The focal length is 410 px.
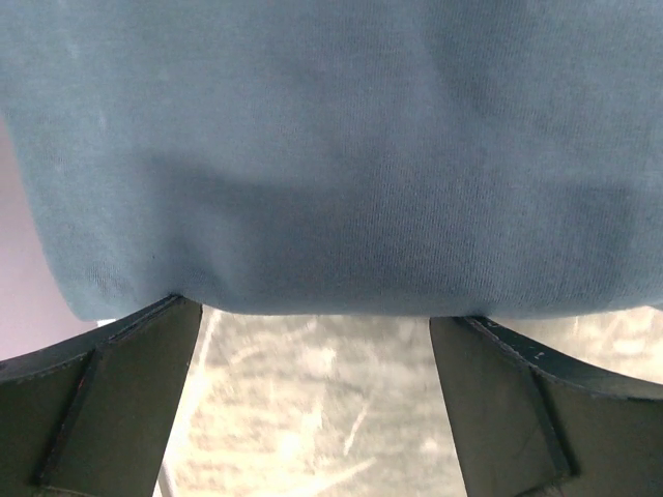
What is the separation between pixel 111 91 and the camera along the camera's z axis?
124 mm

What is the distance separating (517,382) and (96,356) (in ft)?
0.285

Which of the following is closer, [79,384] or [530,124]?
[79,384]

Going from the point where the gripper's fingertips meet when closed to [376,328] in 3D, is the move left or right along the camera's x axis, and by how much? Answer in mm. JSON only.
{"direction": "right", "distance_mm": 24}

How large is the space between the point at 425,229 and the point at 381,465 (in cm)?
12.8

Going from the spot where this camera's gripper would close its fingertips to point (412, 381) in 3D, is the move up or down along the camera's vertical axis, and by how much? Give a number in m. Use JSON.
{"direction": "down", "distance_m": 0.037}

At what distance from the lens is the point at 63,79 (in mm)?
125

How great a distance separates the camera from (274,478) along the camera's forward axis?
0.678 feet

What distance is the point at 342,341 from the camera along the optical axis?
0.164m

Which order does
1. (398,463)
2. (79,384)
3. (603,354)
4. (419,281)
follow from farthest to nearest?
(398,463) > (603,354) > (419,281) > (79,384)

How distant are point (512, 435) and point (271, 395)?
0.122 m

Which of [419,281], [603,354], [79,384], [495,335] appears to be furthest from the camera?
[603,354]

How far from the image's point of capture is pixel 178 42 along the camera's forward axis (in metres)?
0.118

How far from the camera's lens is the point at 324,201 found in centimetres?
12.6

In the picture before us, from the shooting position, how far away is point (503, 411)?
0.282 feet

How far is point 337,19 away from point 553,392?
0.105m

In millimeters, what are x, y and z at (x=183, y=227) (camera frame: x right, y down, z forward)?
(-48, -8, 134)

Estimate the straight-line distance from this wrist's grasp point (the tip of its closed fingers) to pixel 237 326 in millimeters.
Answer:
40

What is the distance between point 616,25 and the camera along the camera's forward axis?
10.5 cm

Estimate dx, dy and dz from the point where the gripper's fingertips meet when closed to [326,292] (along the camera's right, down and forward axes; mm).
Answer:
(5, -4, -15)

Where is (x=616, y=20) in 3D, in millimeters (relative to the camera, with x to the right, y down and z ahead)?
(75, -60, 105)

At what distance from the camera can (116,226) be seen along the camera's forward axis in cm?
13.7

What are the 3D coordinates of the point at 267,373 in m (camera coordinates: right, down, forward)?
(-0.027, 0.053, 0.177)

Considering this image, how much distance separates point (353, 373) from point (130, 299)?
0.092 metres

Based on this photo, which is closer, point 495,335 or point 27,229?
point 495,335

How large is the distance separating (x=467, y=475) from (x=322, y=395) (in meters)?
0.080

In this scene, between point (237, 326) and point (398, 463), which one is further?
point (398, 463)
